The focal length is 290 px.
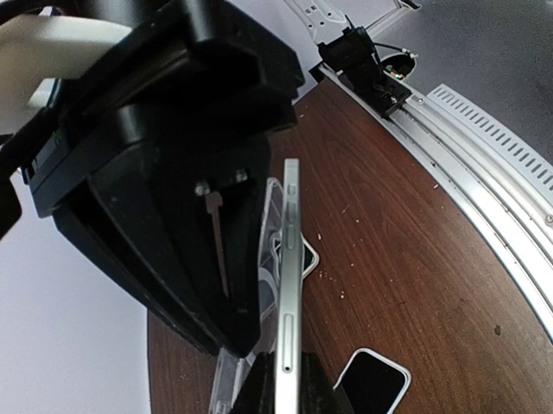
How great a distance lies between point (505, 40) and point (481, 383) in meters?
0.524

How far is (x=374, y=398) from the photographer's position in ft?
0.863

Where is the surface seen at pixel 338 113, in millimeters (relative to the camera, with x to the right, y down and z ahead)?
(105, -200, 540)

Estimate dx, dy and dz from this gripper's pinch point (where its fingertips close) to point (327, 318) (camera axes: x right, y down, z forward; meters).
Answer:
(0.055, 0.082, 0.269)

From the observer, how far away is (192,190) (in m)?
0.074

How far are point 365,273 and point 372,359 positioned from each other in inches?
4.35

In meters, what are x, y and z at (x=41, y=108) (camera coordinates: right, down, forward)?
(-0.077, -0.034, 0.065)

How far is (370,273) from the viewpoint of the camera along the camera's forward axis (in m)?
0.354

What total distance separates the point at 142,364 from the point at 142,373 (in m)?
0.026

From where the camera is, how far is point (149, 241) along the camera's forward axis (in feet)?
0.229

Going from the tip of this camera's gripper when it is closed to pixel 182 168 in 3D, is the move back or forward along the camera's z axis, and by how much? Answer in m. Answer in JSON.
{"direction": "back", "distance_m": 0.023}

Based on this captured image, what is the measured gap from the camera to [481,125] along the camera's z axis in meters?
0.326

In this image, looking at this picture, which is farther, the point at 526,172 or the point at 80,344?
the point at 80,344

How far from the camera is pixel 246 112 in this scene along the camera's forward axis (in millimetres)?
86

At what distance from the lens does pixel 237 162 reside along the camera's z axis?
9.4 centimetres

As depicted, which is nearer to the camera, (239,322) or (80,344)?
(239,322)

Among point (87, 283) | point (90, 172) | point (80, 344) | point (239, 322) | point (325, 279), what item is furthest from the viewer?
point (87, 283)

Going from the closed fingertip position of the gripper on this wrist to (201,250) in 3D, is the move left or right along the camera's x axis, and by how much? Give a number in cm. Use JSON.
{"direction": "left", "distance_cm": 2.4}

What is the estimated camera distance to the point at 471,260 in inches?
10.88

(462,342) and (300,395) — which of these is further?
(462,342)

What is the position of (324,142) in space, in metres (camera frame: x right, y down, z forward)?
(0.074, -0.135, 0.524)

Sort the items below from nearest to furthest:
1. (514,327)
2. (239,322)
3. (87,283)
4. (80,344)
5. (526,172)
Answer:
(239,322), (514,327), (526,172), (80,344), (87,283)

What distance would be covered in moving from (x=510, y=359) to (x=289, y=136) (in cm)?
55.1

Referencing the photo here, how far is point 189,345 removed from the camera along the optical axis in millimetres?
514

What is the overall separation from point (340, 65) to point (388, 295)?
1.173ft

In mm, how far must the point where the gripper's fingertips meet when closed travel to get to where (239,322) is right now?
23

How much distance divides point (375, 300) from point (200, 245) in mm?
302
